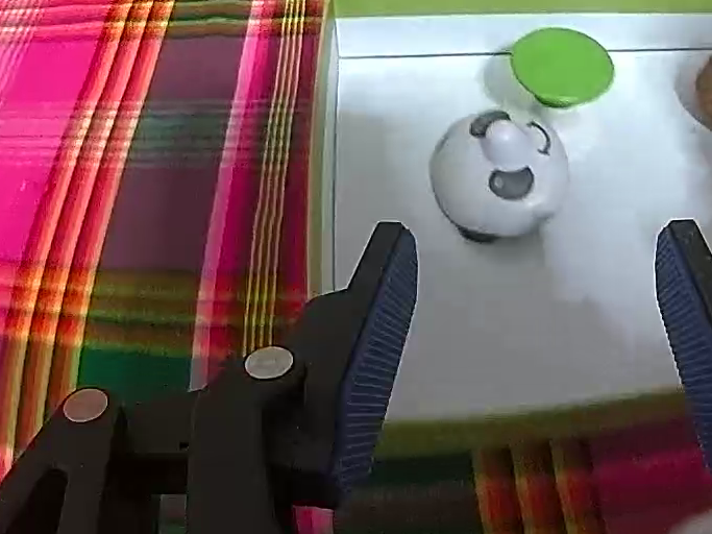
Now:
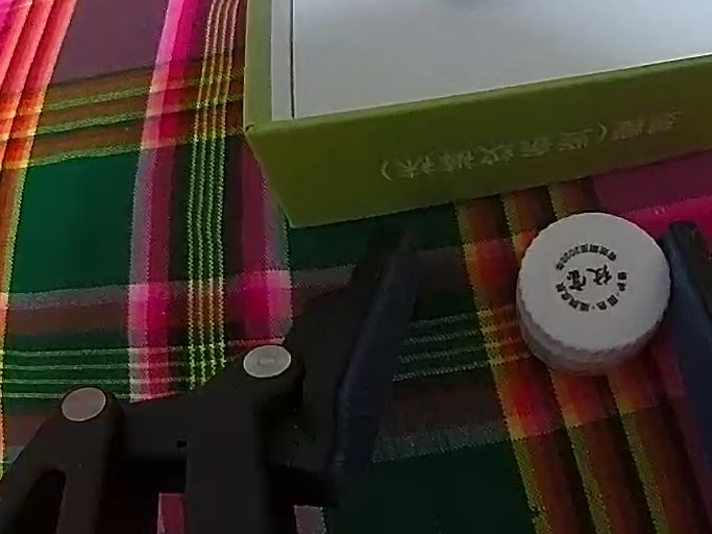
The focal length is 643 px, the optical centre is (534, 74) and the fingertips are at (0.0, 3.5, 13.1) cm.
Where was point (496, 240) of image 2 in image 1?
[504, 480]
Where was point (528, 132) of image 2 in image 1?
[540, 423]
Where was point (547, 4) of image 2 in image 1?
[570, 271]
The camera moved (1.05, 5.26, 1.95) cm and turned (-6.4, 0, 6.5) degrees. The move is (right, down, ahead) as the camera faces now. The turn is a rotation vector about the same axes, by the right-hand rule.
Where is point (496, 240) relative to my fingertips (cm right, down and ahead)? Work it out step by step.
Same point in image 1: (504, 480)
Lens distortion: too large to triangulate
Depth by eye ≈ 13.0 cm
Right of the camera = (x - centre x) × depth / focal length = (496 - 534) × 13.0 / 643 = -0.8 cm
Down from the camera = (y - centre y) × depth / focal length = (240 - 74) × 13.0 / 643 = 3.4 cm
From the fingertips = (right, down, depth) - fingertips = (-0.8, 3.4, 13.0) - (0.0, 3.5, 13.1) = (-0.8, -0.1, -0.1) cm
Between the fingers? yes
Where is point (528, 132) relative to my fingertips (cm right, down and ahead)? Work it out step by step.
Same point in image 1: (540, 423)
Lens distortion: too large to triangulate
Depth by eye ≈ 11.9 cm
Right of the camera = (x - centre x) × depth / focal length = (528 - 534) × 11.9 / 643 = -0.1 cm
Down from the camera = (y - centre y) × depth / focal length = (132 - 74) × 11.9 / 643 = 1.1 cm
From the fingertips = (right, down, depth) - fingertips = (-0.1, 1.1, 11.9) - (0.0, 3.5, 13.1) = (-0.1, -2.4, -1.2) cm
Between the fingers? no
